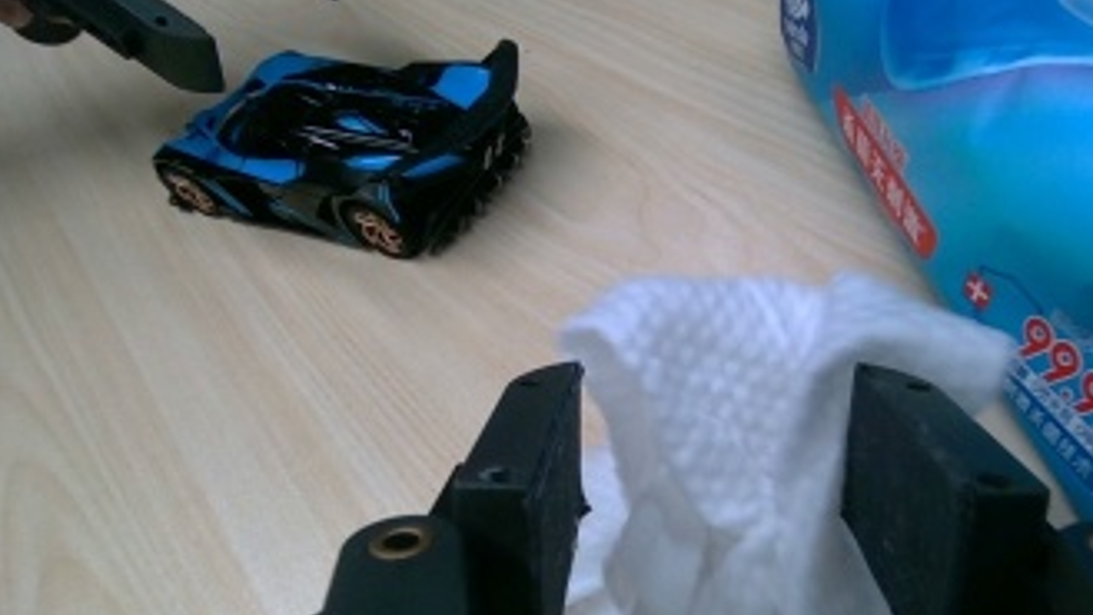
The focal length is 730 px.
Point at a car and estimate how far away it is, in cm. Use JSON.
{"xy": [357, 154], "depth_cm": 21.4}
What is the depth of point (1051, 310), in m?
0.124
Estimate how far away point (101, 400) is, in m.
0.210
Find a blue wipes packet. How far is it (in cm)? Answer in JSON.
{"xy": [1088, 118], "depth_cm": 11.4}
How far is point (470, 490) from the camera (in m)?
0.070
